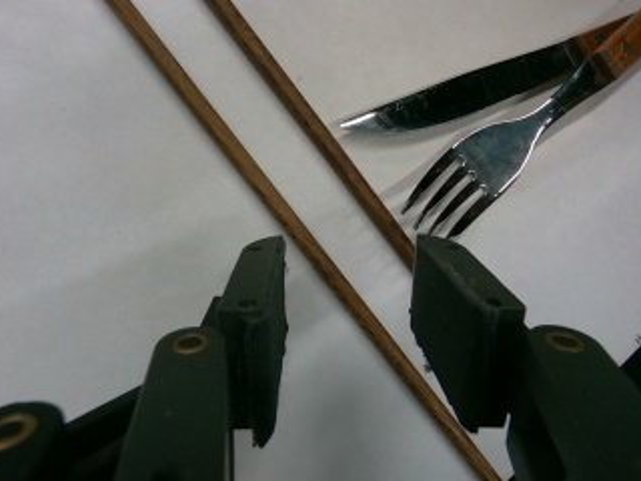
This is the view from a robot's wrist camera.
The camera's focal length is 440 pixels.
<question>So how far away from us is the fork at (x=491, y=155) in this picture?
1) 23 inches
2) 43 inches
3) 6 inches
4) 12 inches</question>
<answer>3)</answer>
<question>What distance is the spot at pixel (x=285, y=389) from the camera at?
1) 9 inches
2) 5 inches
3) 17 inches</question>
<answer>2)</answer>
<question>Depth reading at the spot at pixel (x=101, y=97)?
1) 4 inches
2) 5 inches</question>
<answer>2)</answer>
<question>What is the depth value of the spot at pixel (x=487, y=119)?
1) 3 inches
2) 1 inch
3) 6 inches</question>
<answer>3)</answer>
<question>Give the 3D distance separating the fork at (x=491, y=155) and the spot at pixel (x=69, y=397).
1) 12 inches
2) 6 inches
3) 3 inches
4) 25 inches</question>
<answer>2)</answer>
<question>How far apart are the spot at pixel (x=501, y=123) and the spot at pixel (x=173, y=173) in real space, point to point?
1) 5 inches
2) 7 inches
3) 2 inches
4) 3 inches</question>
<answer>1)</answer>
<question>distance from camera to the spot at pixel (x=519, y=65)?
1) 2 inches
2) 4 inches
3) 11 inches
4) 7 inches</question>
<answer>4)</answer>
